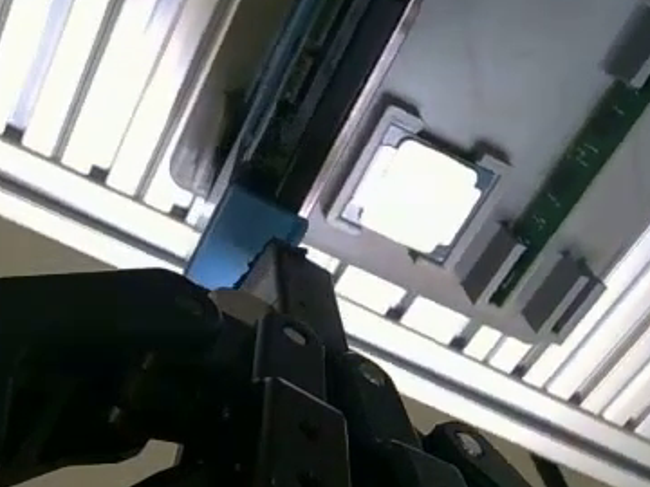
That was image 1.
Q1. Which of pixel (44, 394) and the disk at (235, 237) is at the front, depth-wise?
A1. Pixel (44, 394).

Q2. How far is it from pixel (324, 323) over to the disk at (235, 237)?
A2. 4.1 cm.

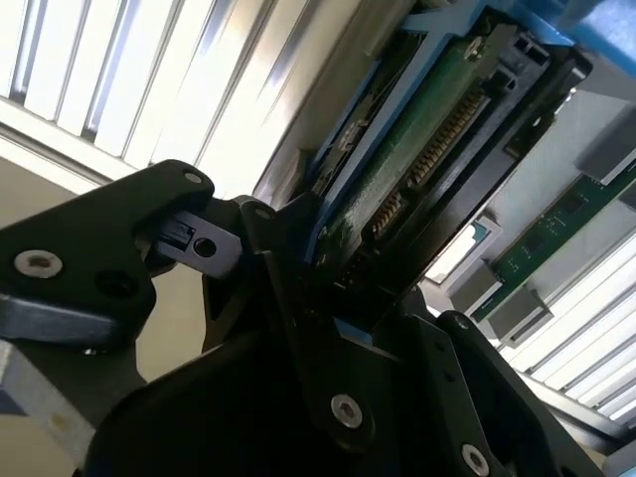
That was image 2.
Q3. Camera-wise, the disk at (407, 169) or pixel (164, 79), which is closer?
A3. The disk at (407, 169).

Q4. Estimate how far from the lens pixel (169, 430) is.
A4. 5.8 cm.

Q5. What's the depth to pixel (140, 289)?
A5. 7.1 cm.

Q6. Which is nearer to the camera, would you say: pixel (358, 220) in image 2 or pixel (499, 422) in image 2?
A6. Pixel (499, 422) in image 2.

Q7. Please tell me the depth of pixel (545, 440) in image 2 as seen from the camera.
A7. 8.3 cm.

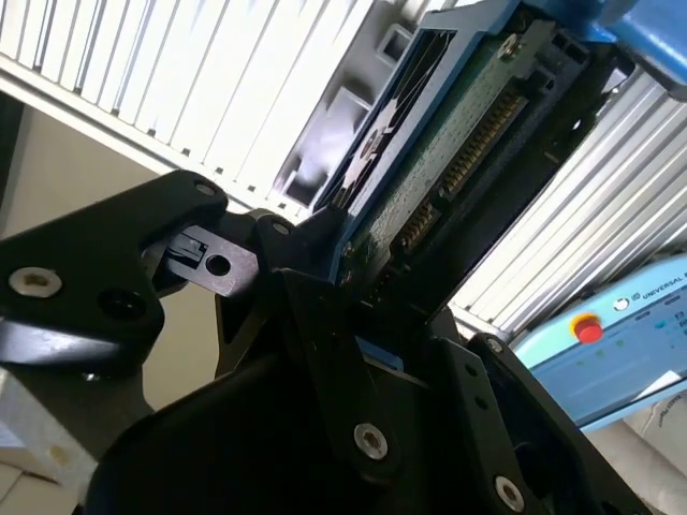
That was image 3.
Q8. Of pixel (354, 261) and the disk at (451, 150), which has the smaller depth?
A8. The disk at (451, 150).

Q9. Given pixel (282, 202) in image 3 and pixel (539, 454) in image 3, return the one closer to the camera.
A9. Pixel (539, 454) in image 3.

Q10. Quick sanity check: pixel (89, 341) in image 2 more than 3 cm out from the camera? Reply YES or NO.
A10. YES.

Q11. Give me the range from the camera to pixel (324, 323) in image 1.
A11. 13.8 cm.

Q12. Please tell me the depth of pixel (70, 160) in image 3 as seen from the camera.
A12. 135.2 cm.

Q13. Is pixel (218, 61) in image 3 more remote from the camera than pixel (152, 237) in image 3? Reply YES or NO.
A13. YES.

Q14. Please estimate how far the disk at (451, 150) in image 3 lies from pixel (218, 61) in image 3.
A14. 39.9 cm.

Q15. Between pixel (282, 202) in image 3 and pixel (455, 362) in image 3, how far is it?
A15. 42.7 cm.

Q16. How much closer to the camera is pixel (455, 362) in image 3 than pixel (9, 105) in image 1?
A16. 21.4 cm.

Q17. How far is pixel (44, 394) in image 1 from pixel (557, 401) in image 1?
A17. 35.5 cm.

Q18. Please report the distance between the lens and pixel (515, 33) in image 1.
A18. 30.6 cm.

